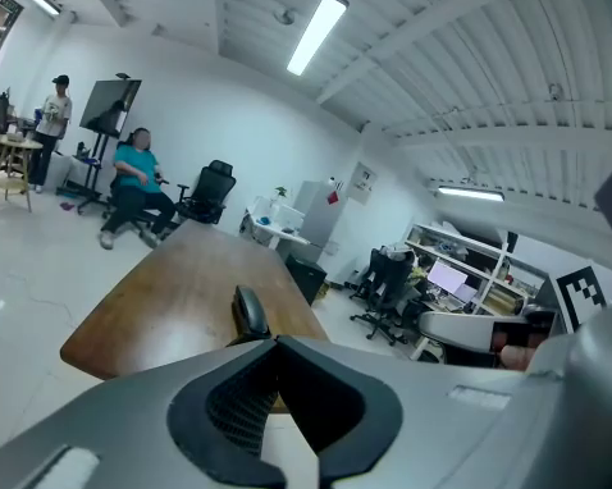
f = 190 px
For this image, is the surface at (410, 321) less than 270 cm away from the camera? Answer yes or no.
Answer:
yes
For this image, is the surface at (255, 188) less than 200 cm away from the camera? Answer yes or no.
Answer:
no
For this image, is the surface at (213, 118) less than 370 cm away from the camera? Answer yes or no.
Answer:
yes
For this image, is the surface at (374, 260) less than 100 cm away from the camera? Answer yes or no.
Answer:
no
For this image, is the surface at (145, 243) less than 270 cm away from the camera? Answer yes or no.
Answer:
yes
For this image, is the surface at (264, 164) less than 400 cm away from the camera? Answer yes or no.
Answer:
yes
